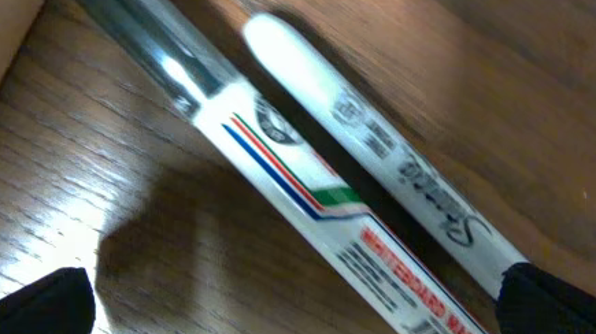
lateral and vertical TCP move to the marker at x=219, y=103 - left: 0.01 meters / up: 0.04 meters
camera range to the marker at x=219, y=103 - 0.09 meters
